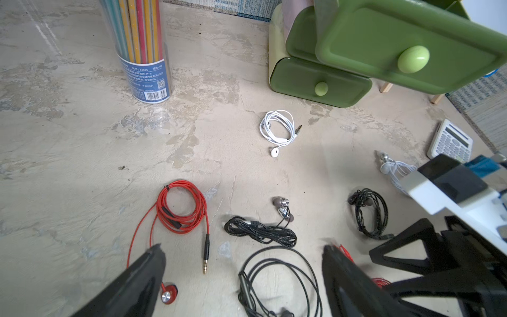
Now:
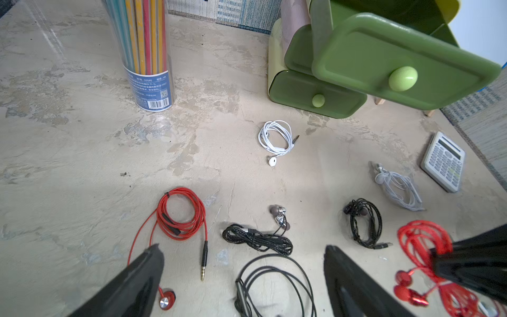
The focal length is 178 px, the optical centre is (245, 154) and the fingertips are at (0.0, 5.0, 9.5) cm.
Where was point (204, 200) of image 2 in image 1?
[205, 192]
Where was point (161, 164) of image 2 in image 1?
[160, 157]
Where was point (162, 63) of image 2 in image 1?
[158, 51]
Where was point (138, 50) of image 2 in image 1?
[131, 37]
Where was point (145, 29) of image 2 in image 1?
[138, 13]
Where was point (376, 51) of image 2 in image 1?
[385, 29]
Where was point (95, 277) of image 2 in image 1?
[95, 272]
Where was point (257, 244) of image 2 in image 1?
[260, 236]
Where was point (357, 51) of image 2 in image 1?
[364, 30]
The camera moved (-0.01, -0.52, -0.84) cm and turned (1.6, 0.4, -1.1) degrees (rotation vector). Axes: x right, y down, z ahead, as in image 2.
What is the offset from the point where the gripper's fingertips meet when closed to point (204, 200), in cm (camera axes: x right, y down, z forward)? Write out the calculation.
Match in image 1: (205, 192)
Lens distortion: small
Corrected for the turn = (205, 192) rotated by (-1.6, -0.4, 1.1) degrees = (203, 196)
Parallax in y = 196 − 200 = -4 px, too small to triangulate
Depth by eye ≈ 25.1 cm
Right of the camera ≈ -5.8 cm
Down from the camera ≈ 6.1 cm
From the fingertips = (right, down, depth) − fingertips = (-5.8, 6.1, 25.1) − (0.0, 5.0, 9.5) = (-5.8, 1.1, 15.6) cm
Between the fingers? no
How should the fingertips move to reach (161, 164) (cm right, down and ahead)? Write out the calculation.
Match in image 1: (160, 157)
Lens distortion: small
Corrected for the turn = (160, 157) rotated by (-1.6, -0.4, 1.1) degrees = (158, 160)
Parallax in y = 160 − 164 = -4 px, too small to triangulate
Depth by eye ≈ 26.0 cm
Right of the camera = (x − centre x) × depth / focal length = (161 − 245) × 26.0 / 178 = -12.3 cm
Down from the camera = (y − centre y) × depth / focal length = (164 − 154) × 26.0 / 178 = 1.5 cm
From the fingertips = (right, down, depth) − fingertips = (-12.3, 1.5, 26.0) − (0.0, 5.0, 9.5) = (-12.3, -3.5, 16.5) cm
Between the fingers? no
